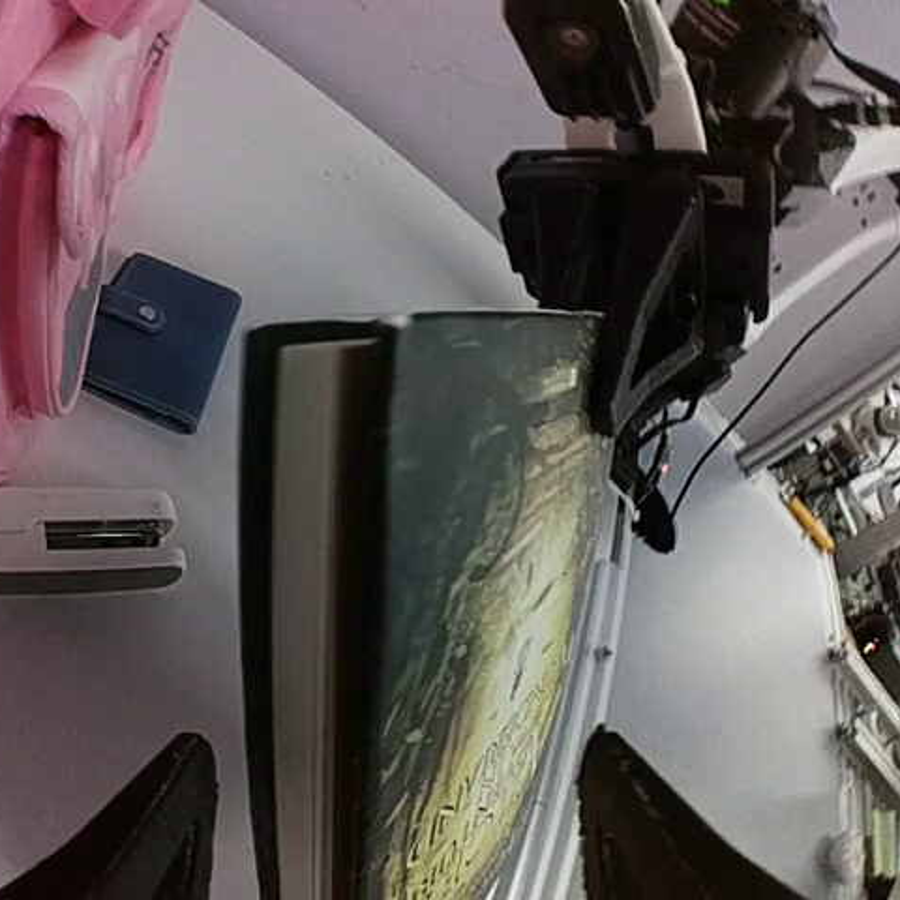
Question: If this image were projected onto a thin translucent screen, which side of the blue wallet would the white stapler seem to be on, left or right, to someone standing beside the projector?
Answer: Left

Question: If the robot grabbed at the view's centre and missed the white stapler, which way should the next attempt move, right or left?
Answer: Left

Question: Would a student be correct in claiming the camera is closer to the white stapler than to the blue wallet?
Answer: Yes

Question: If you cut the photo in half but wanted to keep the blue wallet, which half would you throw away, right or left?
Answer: Right

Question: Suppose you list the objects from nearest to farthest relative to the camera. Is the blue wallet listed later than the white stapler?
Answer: Yes

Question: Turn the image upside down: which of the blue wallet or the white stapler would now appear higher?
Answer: The white stapler

